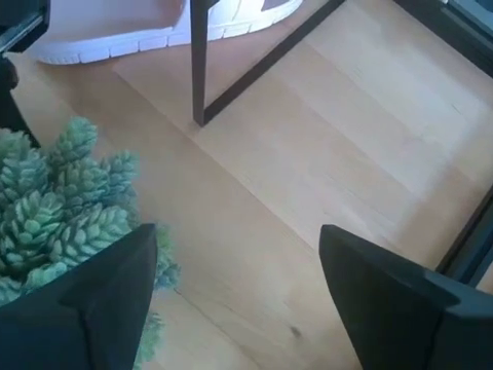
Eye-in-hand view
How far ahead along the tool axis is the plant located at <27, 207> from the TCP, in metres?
roughly 0.039 m
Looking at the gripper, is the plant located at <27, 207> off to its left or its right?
left
